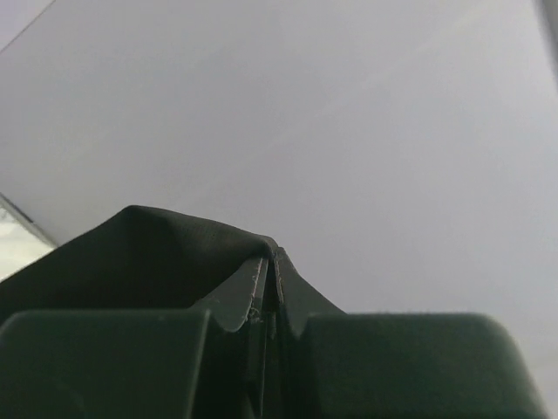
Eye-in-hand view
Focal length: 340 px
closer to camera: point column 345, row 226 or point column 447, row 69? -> point column 447, row 69
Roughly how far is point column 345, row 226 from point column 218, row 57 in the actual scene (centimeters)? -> 39.8
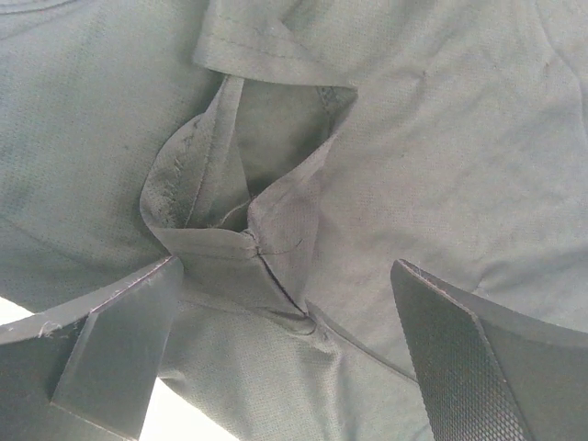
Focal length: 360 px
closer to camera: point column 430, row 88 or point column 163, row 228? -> point column 163, row 228
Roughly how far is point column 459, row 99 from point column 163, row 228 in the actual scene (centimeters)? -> 15.9
